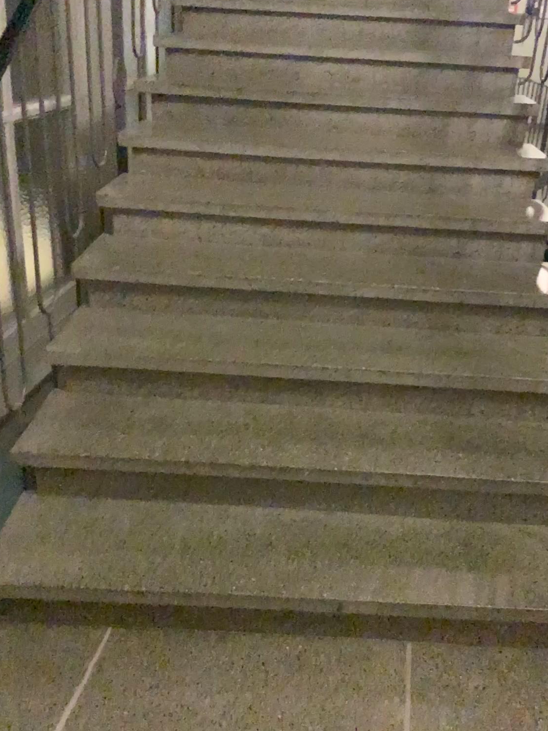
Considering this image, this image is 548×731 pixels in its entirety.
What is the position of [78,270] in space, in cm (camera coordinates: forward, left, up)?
(258, 64, 32)

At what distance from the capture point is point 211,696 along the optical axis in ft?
5.78

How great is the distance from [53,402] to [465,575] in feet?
4.10

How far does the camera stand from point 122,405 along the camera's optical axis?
89.4 inches

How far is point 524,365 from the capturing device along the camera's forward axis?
2.34m

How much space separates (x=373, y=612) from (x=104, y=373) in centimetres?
108

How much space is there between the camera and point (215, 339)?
2366 mm

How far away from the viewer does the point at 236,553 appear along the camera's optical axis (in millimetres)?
1994

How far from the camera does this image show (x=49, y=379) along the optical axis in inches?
94.8

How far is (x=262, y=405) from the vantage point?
7.31ft

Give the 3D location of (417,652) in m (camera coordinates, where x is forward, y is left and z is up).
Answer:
(1.90, -0.34, -0.69)

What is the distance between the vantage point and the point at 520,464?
7.11 feet

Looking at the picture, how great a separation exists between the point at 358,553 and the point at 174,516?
19.7 inches

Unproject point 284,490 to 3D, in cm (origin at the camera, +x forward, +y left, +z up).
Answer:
(224, -3, -36)

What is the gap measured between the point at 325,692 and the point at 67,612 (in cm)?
66

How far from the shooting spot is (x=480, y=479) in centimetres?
213

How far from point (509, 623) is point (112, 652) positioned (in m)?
0.96
